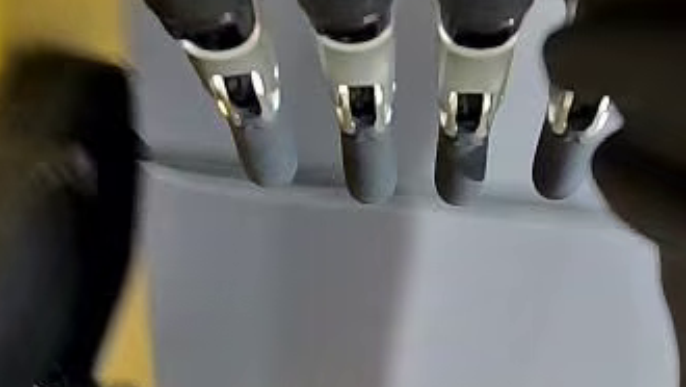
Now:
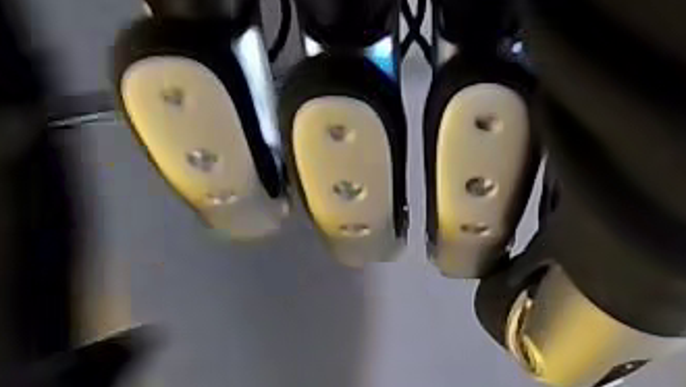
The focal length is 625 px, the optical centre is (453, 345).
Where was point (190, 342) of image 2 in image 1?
[211, 380]
